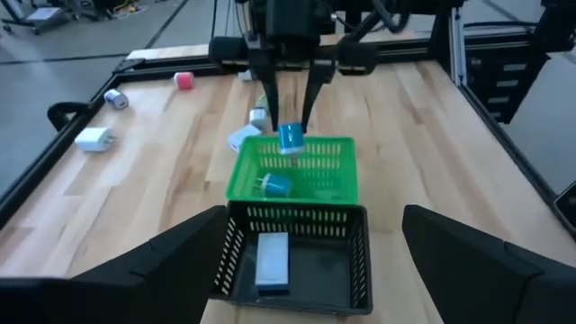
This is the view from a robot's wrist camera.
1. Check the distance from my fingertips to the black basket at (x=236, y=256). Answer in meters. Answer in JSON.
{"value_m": 0.249}
